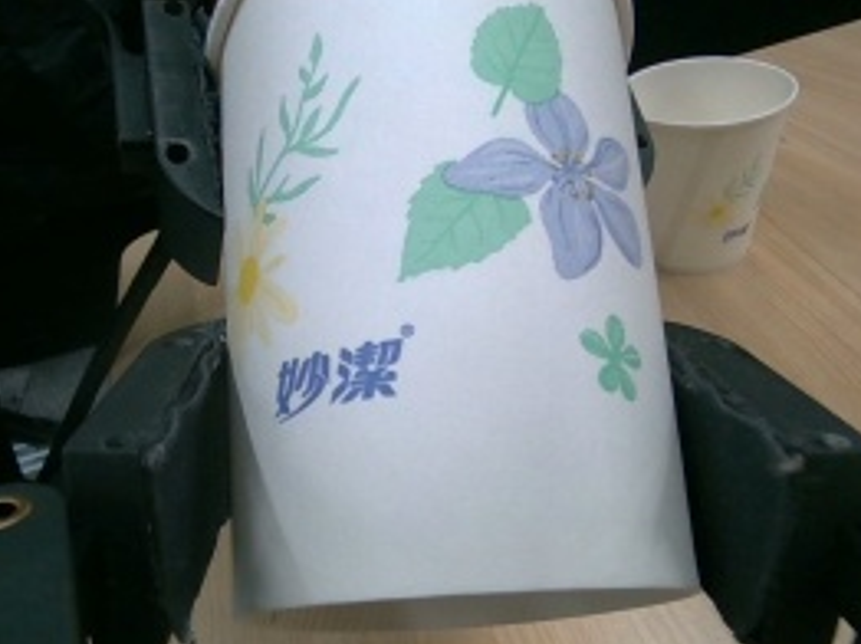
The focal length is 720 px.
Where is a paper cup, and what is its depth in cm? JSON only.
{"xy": [458, 464], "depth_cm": 7.1}
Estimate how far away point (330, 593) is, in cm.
7.2
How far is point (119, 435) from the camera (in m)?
0.07
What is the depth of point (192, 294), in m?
0.41
